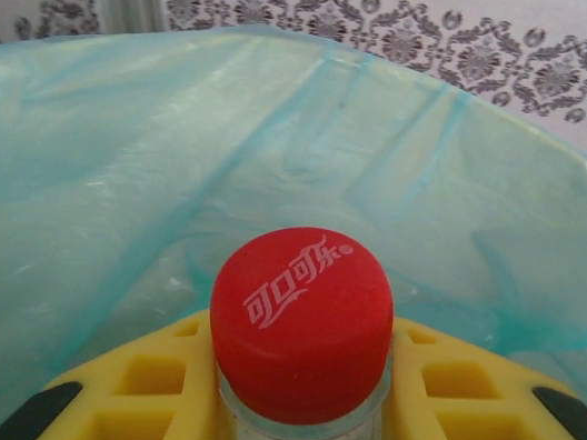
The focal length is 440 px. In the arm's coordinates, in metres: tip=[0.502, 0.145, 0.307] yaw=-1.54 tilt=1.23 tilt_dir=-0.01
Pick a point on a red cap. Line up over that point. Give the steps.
Red cap: pixel (304, 312)
Where the gripper would land: (306, 339)
Gap right in the image: about -0.004 m
Gap up in the image: about -0.011 m, after correcting for the viewing angle (in raw pixels, the point is above the landing spot)
Image right, in the arm's axes = (cos(yaw), sin(yaw)) = (cos(-1.54), sin(-1.54)) = (0.031, -1.000)
Image up, in the arm's axes = (-sin(yaw), cos(yaw)) = (1.000, 0.031)
Move = gap right * image right + gap up * image up = -0.004 * (0.031, -1.000) + (-0.011) * (1.000, 0.031) = (-0.011, 0.004) m
Target = tip + move = (0.502, 0.145) + (-0.011, 0.004) = (0.491, 0.149) m
Distance to move = sqrt((-0.011)^2 + 0.004^2) = 0.012 m
Lined up already (within 0.02 m)? 0.012 < 0.02, so yes
